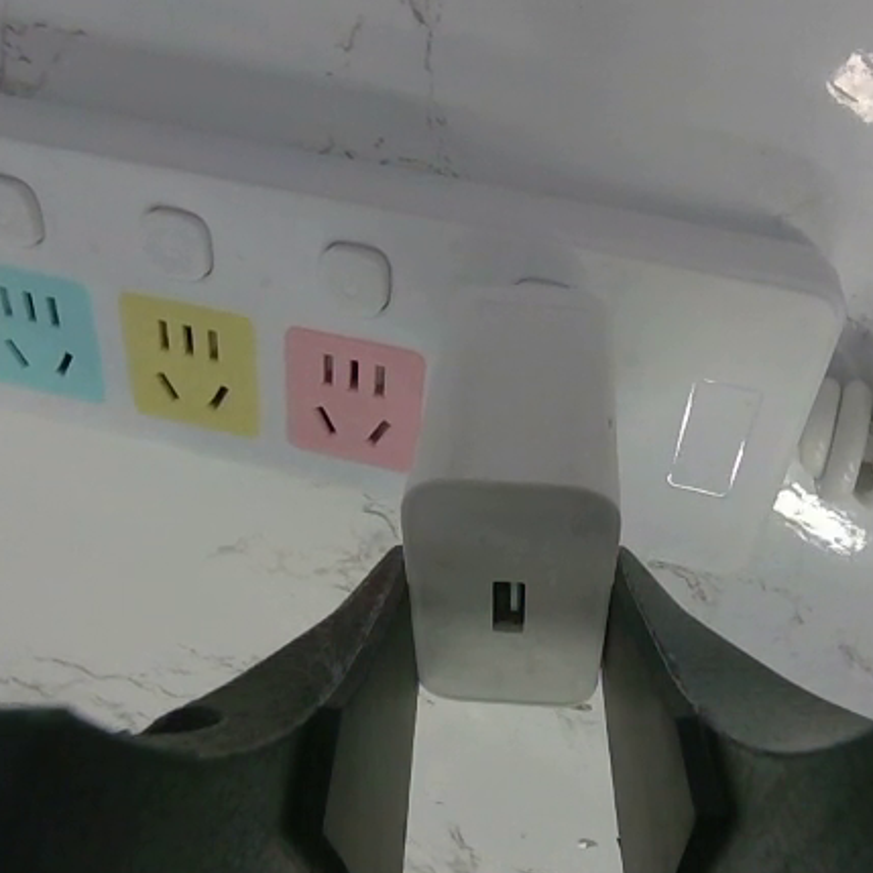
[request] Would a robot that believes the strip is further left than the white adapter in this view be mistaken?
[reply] Yes.
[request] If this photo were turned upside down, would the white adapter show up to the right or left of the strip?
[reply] Right.
